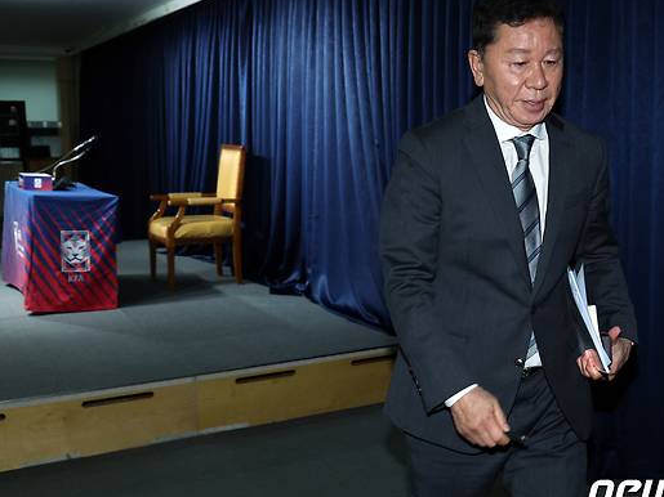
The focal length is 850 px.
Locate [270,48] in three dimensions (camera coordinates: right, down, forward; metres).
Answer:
(-0.43, -1.40, 5.91)

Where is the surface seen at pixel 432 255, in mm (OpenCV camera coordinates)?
(160, 11, 1346)

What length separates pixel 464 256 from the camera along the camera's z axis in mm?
1358

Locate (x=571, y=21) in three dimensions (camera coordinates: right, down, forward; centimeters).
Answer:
(86, -82, 303)

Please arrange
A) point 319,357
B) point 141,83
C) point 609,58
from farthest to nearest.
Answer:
point 141,83, point 319,357, point 609,58

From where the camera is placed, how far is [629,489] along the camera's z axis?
284cm

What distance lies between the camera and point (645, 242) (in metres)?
2.78

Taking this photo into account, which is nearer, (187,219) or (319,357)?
(319,357)

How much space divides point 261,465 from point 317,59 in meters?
2.88

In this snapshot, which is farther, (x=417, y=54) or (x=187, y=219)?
(x=187, y=219)

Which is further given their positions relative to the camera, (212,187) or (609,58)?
(212,187)

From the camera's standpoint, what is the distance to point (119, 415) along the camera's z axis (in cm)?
328

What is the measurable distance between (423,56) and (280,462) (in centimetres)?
206

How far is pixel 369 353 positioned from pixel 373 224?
3.47 feet

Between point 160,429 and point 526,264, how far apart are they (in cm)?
235

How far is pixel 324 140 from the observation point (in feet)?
17.0

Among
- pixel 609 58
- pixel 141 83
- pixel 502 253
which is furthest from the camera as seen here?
pixel 141 83

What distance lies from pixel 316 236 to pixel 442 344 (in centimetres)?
409

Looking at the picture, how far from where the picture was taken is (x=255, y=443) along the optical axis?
10.9 feet

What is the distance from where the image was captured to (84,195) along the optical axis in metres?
4.79

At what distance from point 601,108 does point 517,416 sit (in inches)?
70.2

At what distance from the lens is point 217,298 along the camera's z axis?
531 centimetres

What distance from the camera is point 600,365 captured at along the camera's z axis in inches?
54.9
